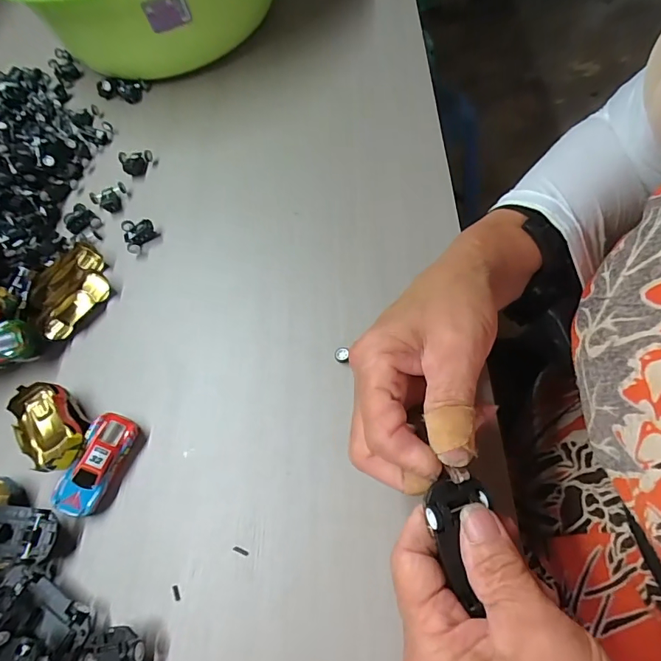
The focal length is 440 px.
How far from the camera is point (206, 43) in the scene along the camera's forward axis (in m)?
0.490

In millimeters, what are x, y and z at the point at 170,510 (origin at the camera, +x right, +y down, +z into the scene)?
(-100, 112, 271)

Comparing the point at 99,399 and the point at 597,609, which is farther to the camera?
the point at 99,399

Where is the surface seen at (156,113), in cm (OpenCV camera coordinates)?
(-19.1, -23.8, 47.7)

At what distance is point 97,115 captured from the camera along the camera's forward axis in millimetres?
480

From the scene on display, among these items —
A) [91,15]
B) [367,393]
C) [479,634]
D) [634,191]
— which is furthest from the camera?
[91,15]

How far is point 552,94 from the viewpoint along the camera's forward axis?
160.9cm

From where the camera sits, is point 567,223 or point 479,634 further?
point 567,223

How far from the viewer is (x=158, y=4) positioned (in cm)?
41.0

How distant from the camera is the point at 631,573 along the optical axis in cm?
22.9

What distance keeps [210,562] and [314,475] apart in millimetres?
77

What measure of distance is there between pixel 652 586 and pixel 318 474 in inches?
7.18

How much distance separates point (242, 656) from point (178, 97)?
522 mm

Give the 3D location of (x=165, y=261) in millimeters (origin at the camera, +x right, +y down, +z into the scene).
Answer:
(-142, -59, 375)

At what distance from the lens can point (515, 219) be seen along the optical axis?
0.853 feet

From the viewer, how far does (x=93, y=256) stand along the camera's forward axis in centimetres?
37.5

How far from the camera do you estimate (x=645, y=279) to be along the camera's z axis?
0.656 feet

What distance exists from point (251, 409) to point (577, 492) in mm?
209

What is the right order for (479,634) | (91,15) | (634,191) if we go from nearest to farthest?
(479,634)
(634,191)
(91,15)

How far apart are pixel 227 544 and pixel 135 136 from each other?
418mm

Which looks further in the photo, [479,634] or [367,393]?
[367,393]

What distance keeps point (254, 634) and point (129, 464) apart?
0.429 ft

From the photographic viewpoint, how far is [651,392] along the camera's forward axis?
0.185m
